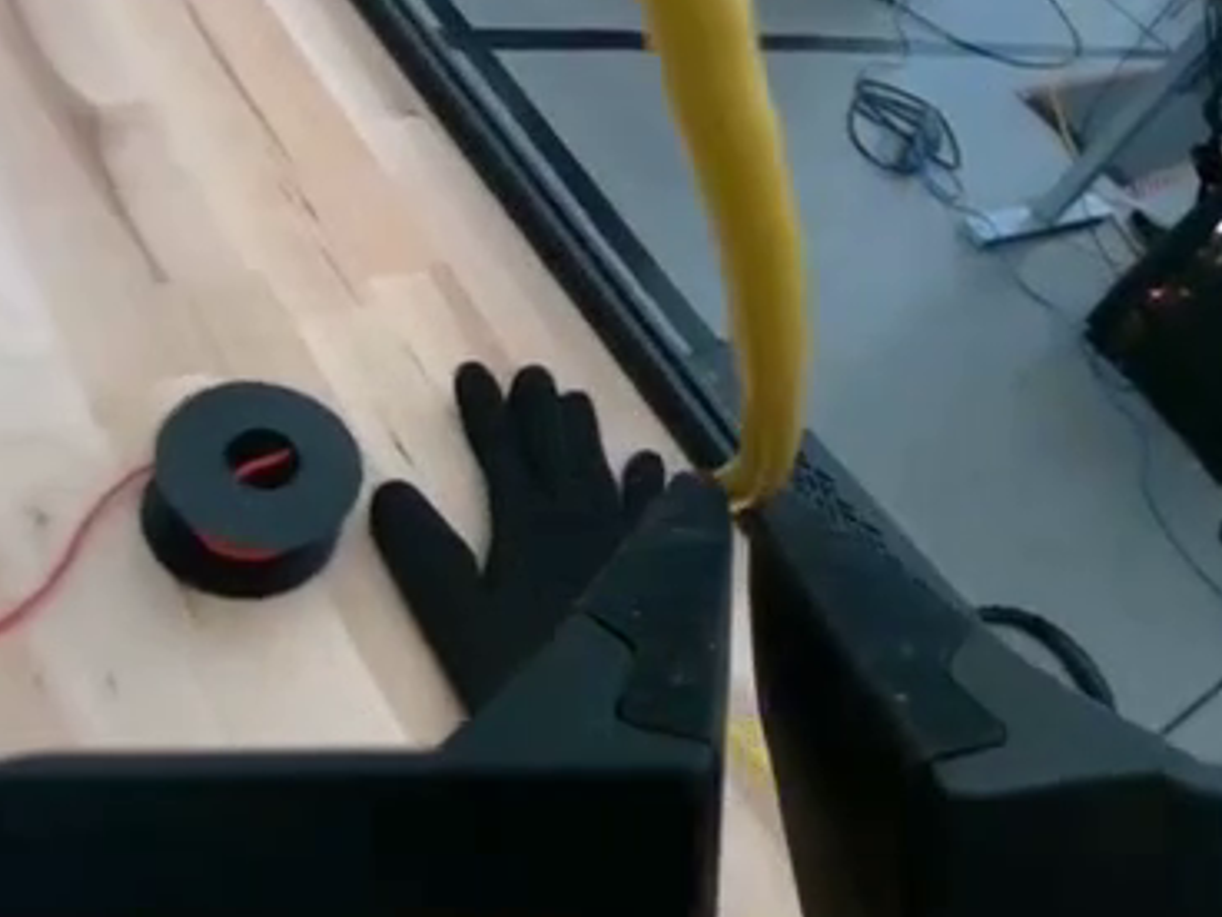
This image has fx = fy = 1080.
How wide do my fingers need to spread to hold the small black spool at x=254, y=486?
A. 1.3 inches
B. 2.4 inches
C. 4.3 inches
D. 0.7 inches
B. 2.4 inches
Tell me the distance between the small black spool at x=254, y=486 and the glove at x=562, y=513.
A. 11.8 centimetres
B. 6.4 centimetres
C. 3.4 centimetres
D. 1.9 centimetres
A. 11.8 centimetres
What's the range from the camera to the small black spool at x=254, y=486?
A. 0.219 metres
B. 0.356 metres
B. 0.356 metres
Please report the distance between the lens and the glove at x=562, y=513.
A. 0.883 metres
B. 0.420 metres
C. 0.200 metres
B. 0.420 metres
